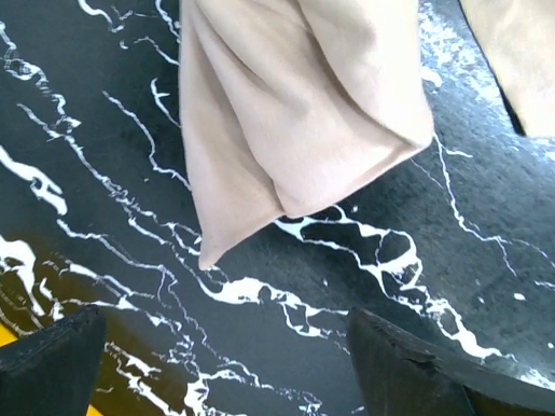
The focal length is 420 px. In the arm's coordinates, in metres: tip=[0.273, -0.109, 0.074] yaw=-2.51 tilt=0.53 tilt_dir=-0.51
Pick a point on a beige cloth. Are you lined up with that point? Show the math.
Beige cloth: at (526, 37)
Where the gripper would land: (260, 251)
Error right in the image: about 0.095 m
Error up in the image: about 0.094 m
Image right, in the arm's axes = (cos(yaw), sin(yaw)) = (cos(-2.51), sin(-2.51)) = (-0.807, -0.590)
Image up, in the arm's axes = (-sin(yaw), cos(yaw)) = (0.590, -0.807)
Move = error right * image right + error up * image up = 0.095 * (-0.807, -0.590) + 0.094 * (0.590, -0.807) = (-0.021, -0.132) m
Goal = tip + move = (0.273, -0.109) + (-0.021, -0.132) = (0.252, -0.241) m
Length of the move = sqrt((-0.021)^2 + (-0.132)^2) = 0.134 m
Lined up (within 0.02 m)? 0.134 >= 0.02, so no
